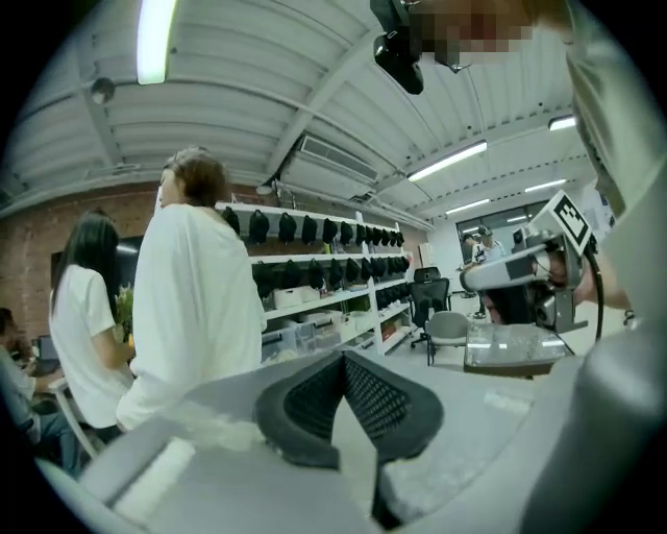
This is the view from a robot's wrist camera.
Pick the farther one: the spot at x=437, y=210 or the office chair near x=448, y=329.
I'd go with the spot at x=437, y=210.
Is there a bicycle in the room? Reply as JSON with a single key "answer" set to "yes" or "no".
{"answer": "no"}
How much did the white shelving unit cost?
The photo doesn't show what the shelving cost, so I can't tell.
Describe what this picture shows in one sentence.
A fisheye view past a dark, textured gripper shows a bright room with a white panelled ceiling, several people, chairs, and white shelves lined with rows of black items.
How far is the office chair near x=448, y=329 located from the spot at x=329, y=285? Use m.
I get 1.19 m.
